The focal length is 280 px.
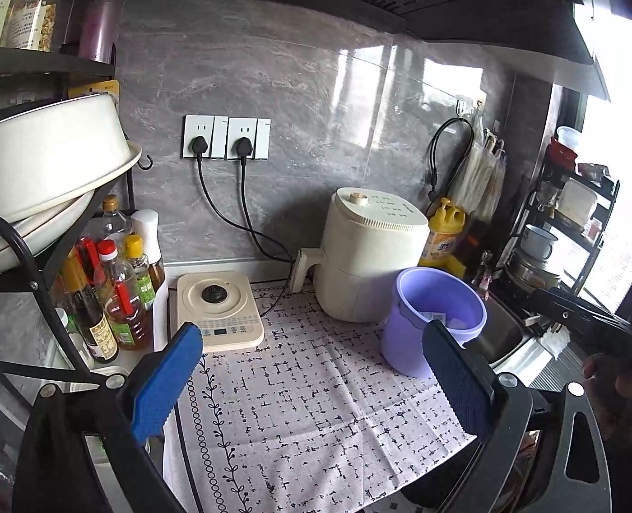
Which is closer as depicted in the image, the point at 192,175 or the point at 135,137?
the point at 135,137

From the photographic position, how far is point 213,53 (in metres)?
0.39

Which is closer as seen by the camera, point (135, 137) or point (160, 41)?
point (160, 41)

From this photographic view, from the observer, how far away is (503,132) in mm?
796

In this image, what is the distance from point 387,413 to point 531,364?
0.48 m

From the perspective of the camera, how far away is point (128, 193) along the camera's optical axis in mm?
453

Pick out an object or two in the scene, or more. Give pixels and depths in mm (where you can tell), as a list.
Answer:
- lilac plastic bin [433,318]
- dish rack [43,323]
- patterned cloth [311,409]: 426 mm

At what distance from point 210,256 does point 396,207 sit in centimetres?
44.8

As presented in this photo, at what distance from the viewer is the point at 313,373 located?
49.2 centimetres

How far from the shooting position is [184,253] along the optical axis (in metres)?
0.60

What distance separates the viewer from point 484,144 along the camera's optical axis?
71.7cm

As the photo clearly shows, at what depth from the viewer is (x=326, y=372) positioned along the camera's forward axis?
19.55 inches

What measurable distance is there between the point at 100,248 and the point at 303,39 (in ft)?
1.78

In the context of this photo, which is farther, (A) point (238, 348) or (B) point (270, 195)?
(B) point (270, 195)

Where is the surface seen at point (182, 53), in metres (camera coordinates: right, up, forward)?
(-0.246, 0.374, 0.368)

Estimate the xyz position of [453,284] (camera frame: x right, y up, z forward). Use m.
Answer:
(0.297, -0.063, 0.547)

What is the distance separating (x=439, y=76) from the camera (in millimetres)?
592

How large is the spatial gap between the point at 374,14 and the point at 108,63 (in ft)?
1.73
